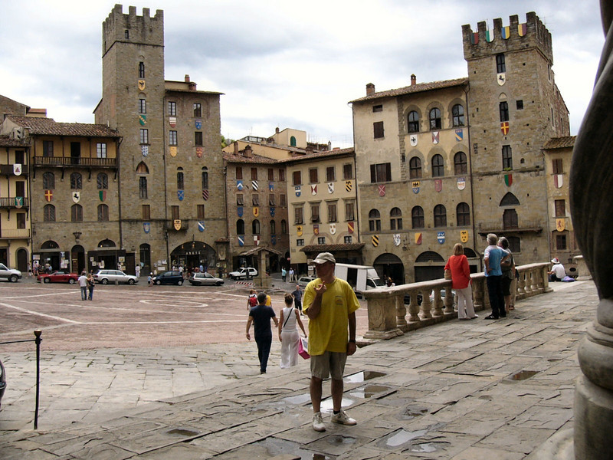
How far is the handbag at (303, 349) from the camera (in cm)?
1390.0
